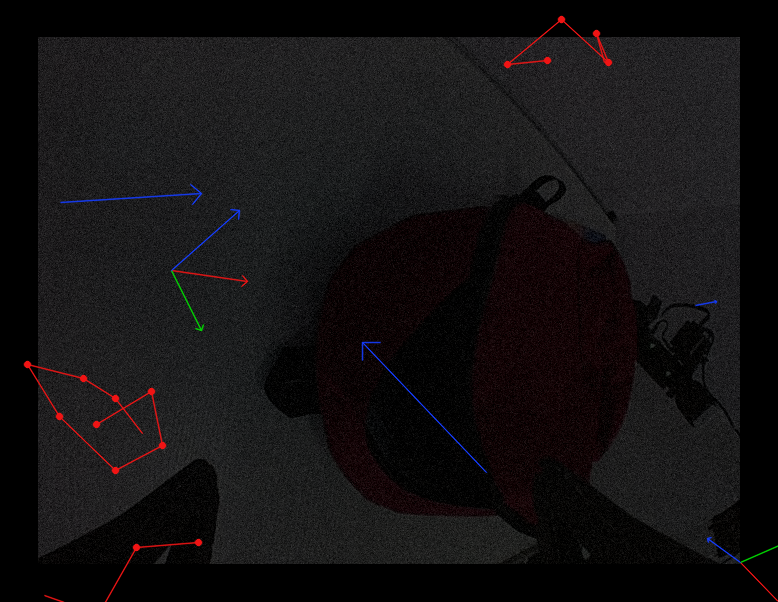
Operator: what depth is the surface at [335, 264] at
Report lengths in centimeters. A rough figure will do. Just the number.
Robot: 30
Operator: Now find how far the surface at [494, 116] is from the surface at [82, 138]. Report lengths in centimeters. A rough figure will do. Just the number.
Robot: 47
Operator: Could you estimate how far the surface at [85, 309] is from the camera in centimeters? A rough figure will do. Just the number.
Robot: 18
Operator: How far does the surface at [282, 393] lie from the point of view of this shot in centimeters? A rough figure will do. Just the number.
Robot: 25
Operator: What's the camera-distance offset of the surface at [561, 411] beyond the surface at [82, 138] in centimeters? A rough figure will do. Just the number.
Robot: 8
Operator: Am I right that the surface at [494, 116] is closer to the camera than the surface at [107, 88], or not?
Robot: No
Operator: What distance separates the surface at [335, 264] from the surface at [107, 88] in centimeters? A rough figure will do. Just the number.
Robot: 23
